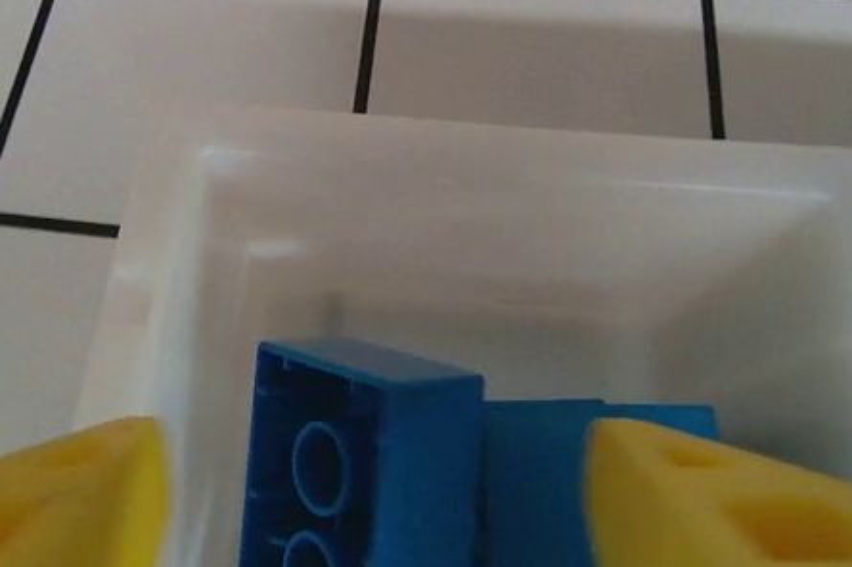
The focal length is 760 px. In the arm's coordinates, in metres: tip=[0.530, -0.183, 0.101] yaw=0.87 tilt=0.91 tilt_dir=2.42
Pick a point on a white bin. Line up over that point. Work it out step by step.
White bin: pixel (632, 271)
Spot straight below the gripper: (371, 469)
Offset right in the picture ≈ 0.052 m
Offset up in the picture ≈ 0.039 m
Picture right, in the arm's axes = (cos(yaw), sin(yaw)) = (cos(0.87), sin(0.87)) = (0.645, 0.764)
Picture up, in the arm's axes = (-sin(yaw), cos(yaw)) = (-0.764, 0.645)
Move = offset right × picture right + offset up × picture up = 0.052 × (0.645, 0.764) + 0.039 × (-0.764, 0.645) = (0.004, 0.065) m
New position = tip + move = (0.530, -0.183) + (0.004, 0.065) = (0.534, -0.118) m
Length of the move = √(0.004² + 0.065²) = 0.065 m
Already lined up (within 0.02 m)? 0.065 ≥ 0.02, so no
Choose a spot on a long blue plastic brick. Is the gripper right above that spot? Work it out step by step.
Long blue plastic brick: pixel (364, 443)
Spot straight below the gripper: (371, 469)
Offset right in the picture ≈ -0.001 m
Offset up in the picture ≈ 0.004 m
Picture right, in the arm's axes = (cos(yaw), sin(yaw)) = (cos(0.87), sin(0.87)) = (0.645, 0.764)
Picture up, in the arm's axes = (-sin(yaw), cos(yaw)) = (-0.764, 0.645)
Move = offset right × picture right + offset up × picture up = -0.001 × (0.645, 0.764) + 0.004 × (-0.764, 0.645) = (-0.004, 0.002) m
New position = tip + move = (0.530, -0.183) + (-0.004, 0.002) = (0.526, -0.181) m
Length of the move = √((-0.004)² + 0.002²) = 0.004 m
Lined up (within 0.02 m)? 0.004 < 0.02, so yes
